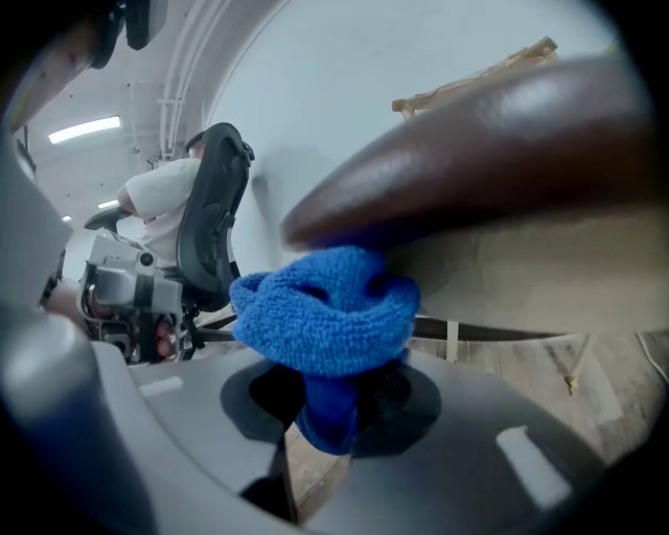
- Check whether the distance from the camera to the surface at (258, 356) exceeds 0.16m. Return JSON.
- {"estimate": false}
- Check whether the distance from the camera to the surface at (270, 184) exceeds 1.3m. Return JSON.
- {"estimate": false}
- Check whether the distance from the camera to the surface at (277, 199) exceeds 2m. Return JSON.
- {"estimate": false}
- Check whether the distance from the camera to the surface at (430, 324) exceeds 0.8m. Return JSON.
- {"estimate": false}
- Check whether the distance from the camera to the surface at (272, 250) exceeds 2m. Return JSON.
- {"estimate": false}
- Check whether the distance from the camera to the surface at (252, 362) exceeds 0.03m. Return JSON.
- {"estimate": true}
